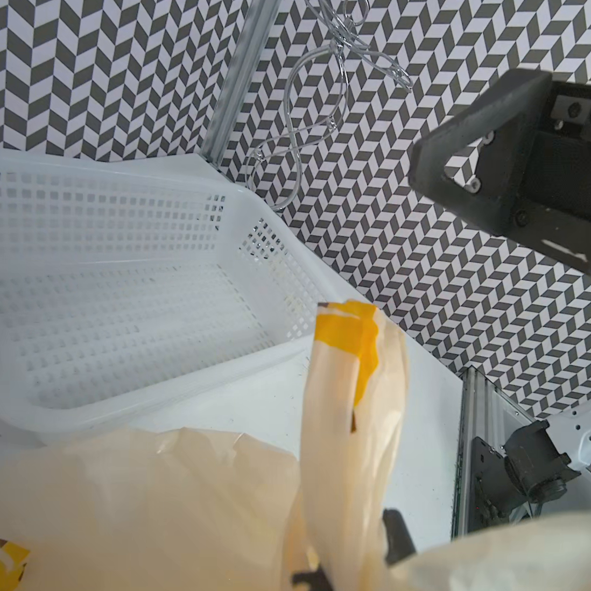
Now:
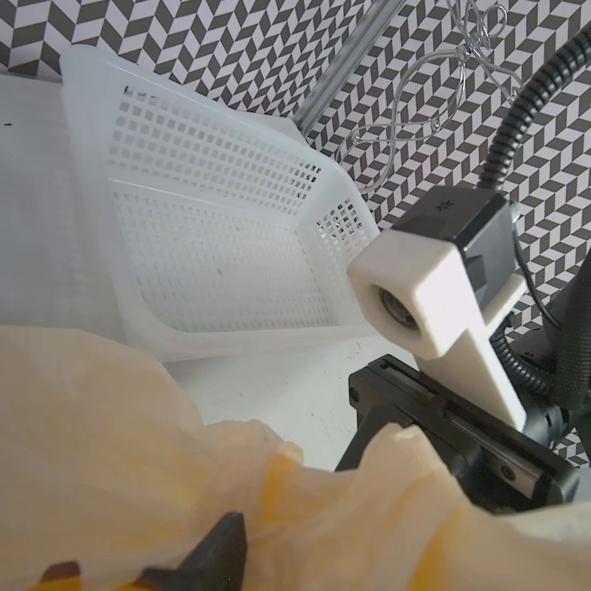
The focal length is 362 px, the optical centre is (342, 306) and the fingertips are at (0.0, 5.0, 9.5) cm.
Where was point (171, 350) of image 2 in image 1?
[77, 428]
